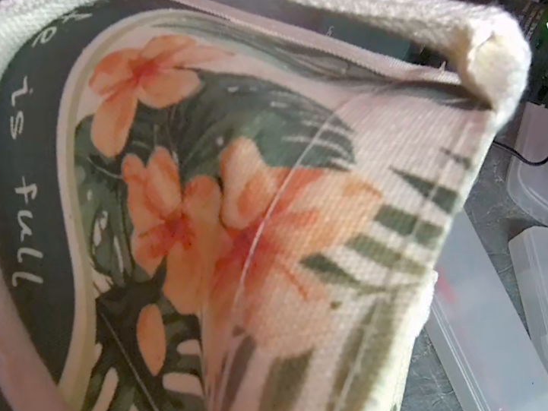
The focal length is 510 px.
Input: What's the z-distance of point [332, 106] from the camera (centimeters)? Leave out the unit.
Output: 11
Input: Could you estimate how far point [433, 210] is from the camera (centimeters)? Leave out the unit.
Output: 9
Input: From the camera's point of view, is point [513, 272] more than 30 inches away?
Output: no
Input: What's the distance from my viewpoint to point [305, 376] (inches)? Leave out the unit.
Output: 3
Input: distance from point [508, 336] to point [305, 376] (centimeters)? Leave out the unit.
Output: 37
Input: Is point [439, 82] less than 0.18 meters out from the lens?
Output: yes
